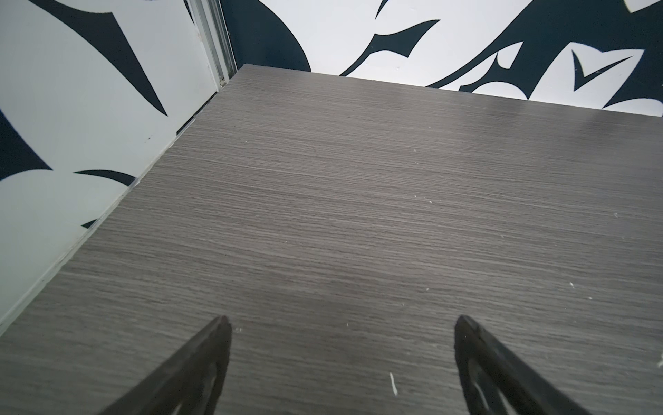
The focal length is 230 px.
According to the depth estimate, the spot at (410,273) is 18.2 cm from the camera.
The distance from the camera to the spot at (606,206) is 24.1 cm.
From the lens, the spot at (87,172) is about 24.7 cm away.
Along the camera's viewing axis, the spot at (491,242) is 20.4 cm out.
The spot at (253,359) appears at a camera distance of 14.0 cm.
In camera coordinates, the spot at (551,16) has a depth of 33.2 cm.
